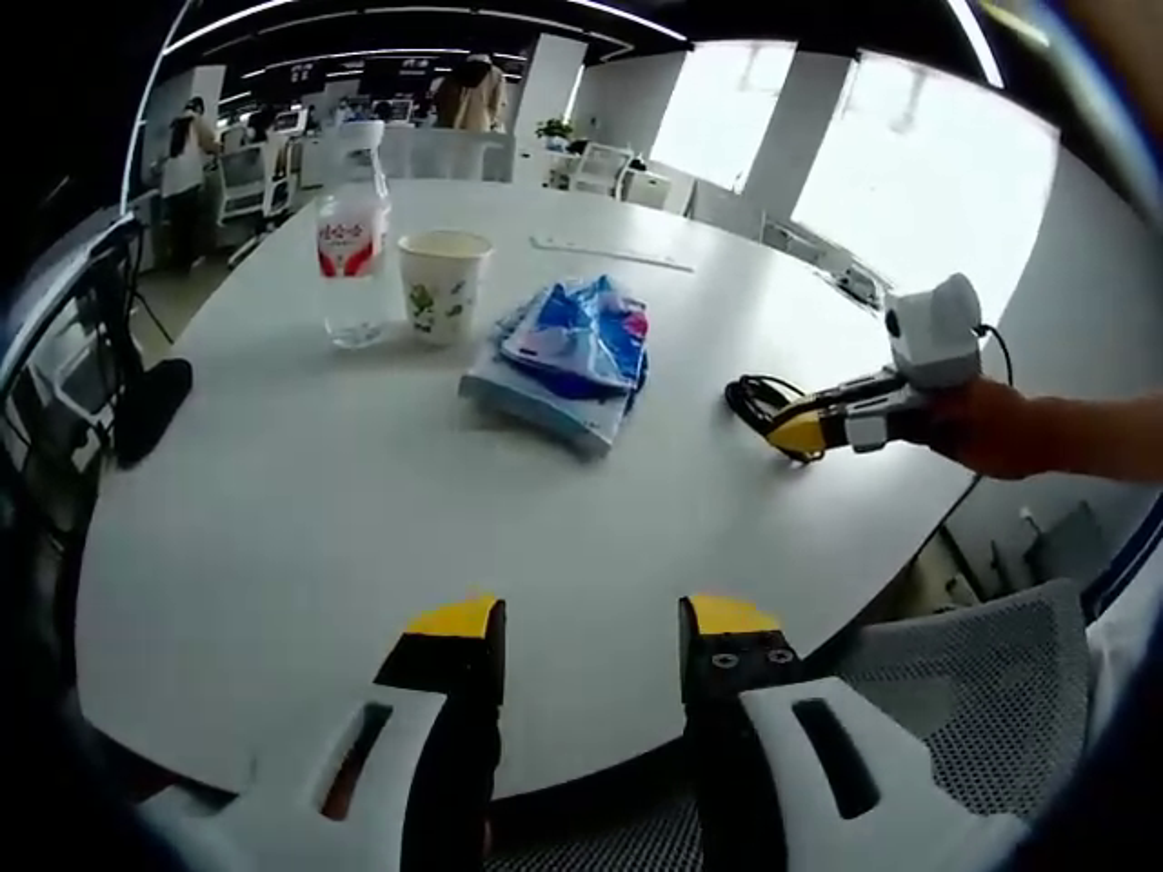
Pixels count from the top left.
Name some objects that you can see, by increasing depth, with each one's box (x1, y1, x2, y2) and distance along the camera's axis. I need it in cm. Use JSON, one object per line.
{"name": "clear plastic bottle", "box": [316, 122, 391, 349], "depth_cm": 18.1}
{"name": "white paper cup", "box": [398, 231, 492, 345], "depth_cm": 23.2}
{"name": "blue plastic snack bag", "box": [498, 276, 649, 400], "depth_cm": 25.6}
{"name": "black coiled cable", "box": [723, 374, 823, 463], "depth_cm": 34.3}
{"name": "white plastic strip", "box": [531, 234, 694, 272], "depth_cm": 52.6}
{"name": "green potted plant", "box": [534, 118, 574, 151], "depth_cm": 275.7}
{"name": "gray mesh chair", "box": [569, 142, 634, 200], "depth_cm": 276.3}

